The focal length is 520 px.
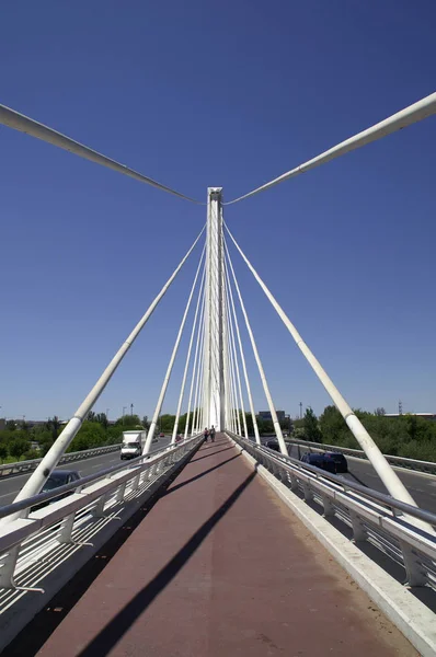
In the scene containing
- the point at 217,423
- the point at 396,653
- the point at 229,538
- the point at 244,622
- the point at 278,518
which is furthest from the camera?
the point at 217,423

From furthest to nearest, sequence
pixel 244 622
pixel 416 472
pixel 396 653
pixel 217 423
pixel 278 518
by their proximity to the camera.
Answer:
1. pixel 217 423
2. pixel 416 472
3. pixel 278 518
4. pixel 244 622
5. pixel 396 653

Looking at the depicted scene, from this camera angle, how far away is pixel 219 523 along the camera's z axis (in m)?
8.49

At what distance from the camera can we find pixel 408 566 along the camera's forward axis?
475 centimetres

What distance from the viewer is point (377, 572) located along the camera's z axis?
16.3ft

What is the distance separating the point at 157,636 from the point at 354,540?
133 inches

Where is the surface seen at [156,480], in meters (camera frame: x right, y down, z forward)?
(-1.76, 4.31, 14.75)

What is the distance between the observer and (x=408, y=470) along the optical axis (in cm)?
2683

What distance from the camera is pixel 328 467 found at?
22719mm

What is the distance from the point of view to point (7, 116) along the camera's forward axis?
21.1 feet

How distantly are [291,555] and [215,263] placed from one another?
41.8m

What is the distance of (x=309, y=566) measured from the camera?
5785mm

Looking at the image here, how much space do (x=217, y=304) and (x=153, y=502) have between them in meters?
37.9

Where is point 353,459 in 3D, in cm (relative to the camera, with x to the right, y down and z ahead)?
(964, 933, 3697)

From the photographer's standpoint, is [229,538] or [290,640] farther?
[229,538]

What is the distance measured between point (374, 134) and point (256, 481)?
1039 centimetres

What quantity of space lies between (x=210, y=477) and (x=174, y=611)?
460 inches

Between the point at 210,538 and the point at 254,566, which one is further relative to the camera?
the point at 210,538

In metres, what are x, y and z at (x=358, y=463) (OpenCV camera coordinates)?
(9.03, 8.68, 33.28)

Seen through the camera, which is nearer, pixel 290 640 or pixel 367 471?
pixel 290 640

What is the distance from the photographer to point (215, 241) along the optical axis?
44844 millimetres

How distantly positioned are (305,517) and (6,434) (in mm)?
77482

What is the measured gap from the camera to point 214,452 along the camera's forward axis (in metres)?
28.0
